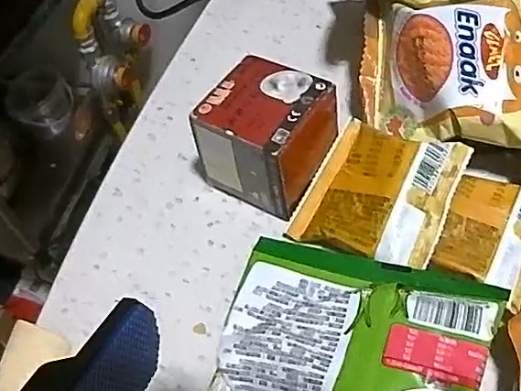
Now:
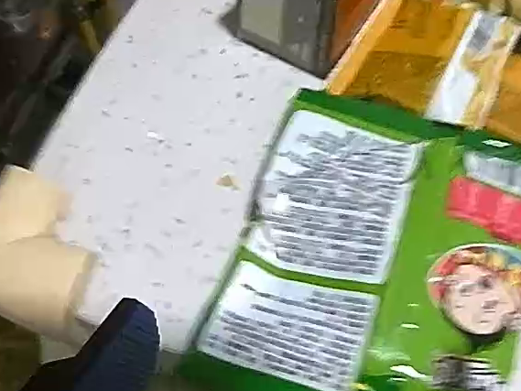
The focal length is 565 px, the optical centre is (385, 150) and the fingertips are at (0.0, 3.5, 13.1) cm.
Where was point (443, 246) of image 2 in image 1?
out of view
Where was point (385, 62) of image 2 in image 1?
[339, 203]
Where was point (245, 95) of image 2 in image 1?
[217, 243]
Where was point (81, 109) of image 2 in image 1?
[76, 264]
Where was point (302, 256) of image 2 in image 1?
out of view
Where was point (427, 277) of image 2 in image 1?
out of view
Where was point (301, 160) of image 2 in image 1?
[257, 313]
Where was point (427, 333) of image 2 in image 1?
out of view
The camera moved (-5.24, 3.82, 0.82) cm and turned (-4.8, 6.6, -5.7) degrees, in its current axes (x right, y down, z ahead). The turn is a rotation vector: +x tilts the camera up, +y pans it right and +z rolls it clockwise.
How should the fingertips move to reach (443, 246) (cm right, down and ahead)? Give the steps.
Match in image 1: out of view, so can't triangulate
Depth ≈ 18.9 cm
Right of the camera = (x - centre x) × depth / focal length = (443 - 385) × 18.9 / 565 = 1.9 cm
Down from the camera = (y - centre y) × depth / focal length = (246 - 150) × 18.9 / 565 = 3.2 cm
From the fingertips = (right, down, depth) - fingertips = (1.9, 3.2, 18.9) - (0.0, 3.5, 13.1) = (1.9, -0.3, 5.8) cm
Between the fingers? no
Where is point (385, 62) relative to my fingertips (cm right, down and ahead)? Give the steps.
Match in image 1: (339, 203)
Lens distortion: small
Without the rotation = (339, 203) rotated by (4.8, -6.6, 5.7) degrees = (270, 148)
Shift in x = 270 - 385 = -115 px
Pixels from centre = 270 - 385 = -115 px
Depth = (focal length × move right - pixels from centre × move ahead) / shift = (565 × (-5.24) - (-115) × 0.82) / (-115) = (-2960.6 - (-94.3)) / (-115) = -2866.3 / (-115) = 24.9 cm
Right of the camera = (x - centre x) × depth / focal length = (385 - 385) × 24.9 / 565 = 0.0 cm
Down from the camera = (y - centre y) × depth / focal length = (62 - 150) × 24.9 / 565 = -3.9 cm
From the fingertips = (right, down, depth) - fingertips = (0.0, -3.9, 24.9) - (0.0, 3.5, 13.1) = (0.0, -7.4, 11.8) cm
Between the fingers? no
